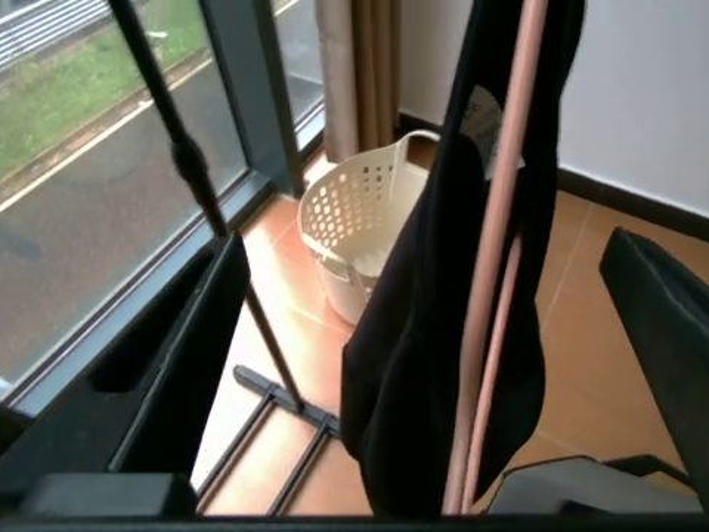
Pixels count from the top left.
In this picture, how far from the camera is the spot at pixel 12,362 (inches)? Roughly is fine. 45
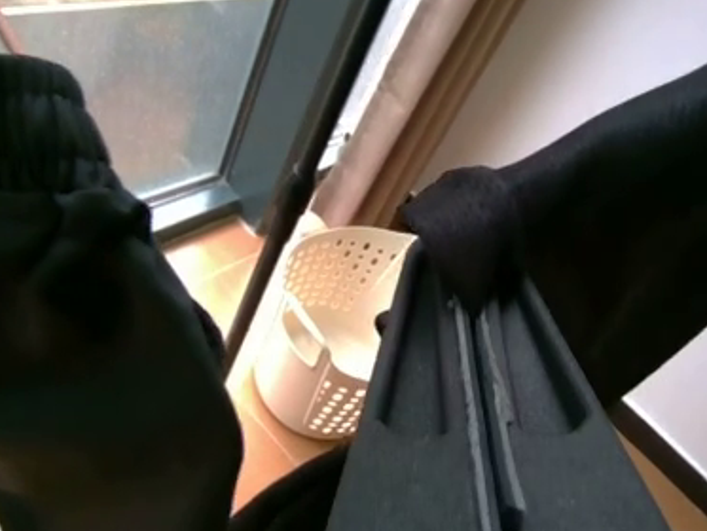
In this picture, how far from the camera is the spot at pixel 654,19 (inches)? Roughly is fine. 48
